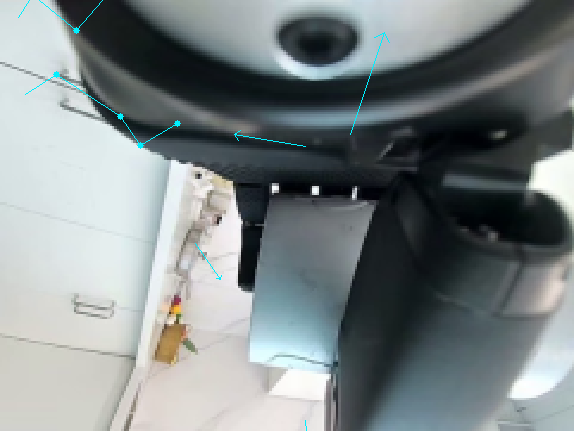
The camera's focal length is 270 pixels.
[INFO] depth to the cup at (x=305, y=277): 3.9 inches
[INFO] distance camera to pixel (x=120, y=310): 44.2 inches
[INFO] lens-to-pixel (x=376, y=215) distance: 2.6 inches
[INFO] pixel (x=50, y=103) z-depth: 23.3 inches
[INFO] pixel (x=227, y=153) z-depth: 2.4 inches
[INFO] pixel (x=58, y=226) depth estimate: 31.9 inches
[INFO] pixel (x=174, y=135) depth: 2.3 inches
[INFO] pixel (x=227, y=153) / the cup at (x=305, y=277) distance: 2.2 inches
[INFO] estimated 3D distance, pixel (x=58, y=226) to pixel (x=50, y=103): 15.3 inches
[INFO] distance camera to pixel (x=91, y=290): 40.1 inches
